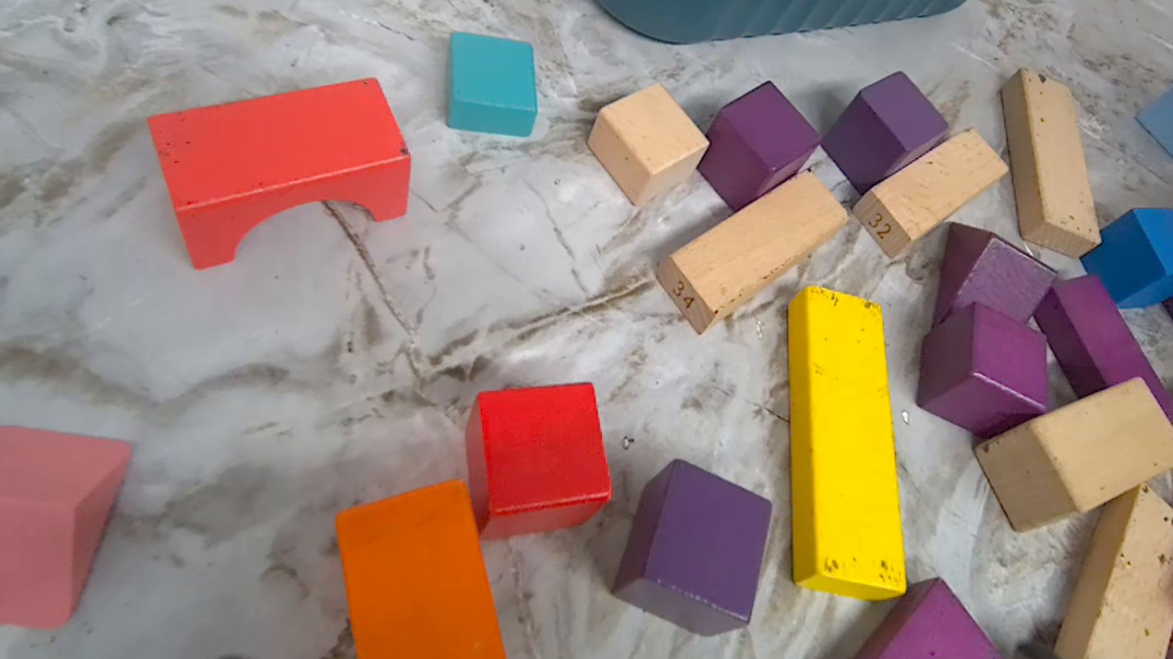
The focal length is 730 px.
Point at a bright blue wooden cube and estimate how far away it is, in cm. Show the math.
Pixel: (492, 64)
Opposite edges: (492, 133), (495, 37)
Apparent size = √((495 − 492)² + (133 − 37)²) = 96 px
Actual size ≈ 3.1 cm
Distance from the camera = focal length × actual size ÷ apparent size = 730 × 3.1 ÷ 96 = 23.6 cm
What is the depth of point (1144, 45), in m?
0.423
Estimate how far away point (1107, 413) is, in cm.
24.3
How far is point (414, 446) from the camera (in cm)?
19.4
